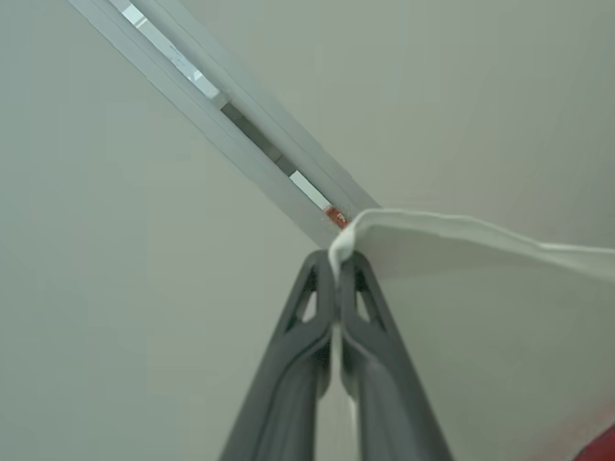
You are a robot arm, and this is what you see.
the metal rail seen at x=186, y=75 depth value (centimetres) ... 49.8
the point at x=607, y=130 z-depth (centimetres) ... 55.1
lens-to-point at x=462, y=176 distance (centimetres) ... 51.9
